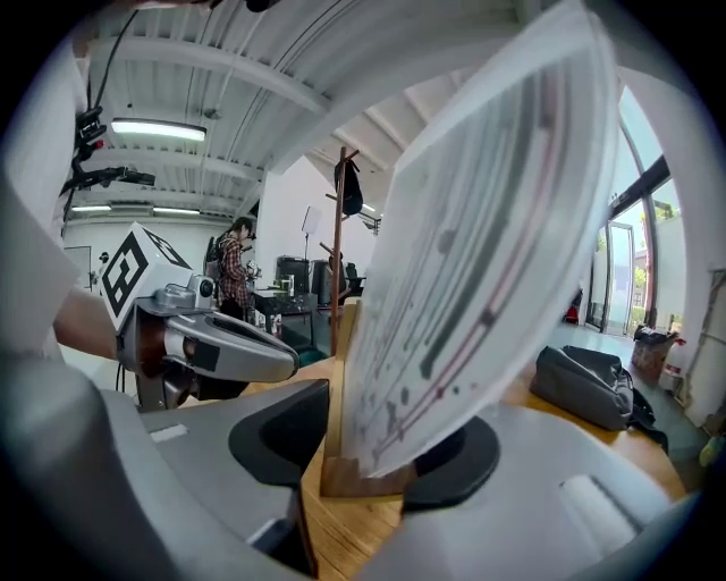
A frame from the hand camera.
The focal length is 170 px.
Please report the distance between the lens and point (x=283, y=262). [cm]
275.4 cm
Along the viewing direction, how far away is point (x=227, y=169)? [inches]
78.8 in
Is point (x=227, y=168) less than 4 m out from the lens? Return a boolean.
true
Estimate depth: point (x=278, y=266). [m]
2.716 m
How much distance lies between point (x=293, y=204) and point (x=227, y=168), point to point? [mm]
1300 mm
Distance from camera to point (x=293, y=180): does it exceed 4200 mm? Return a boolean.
false
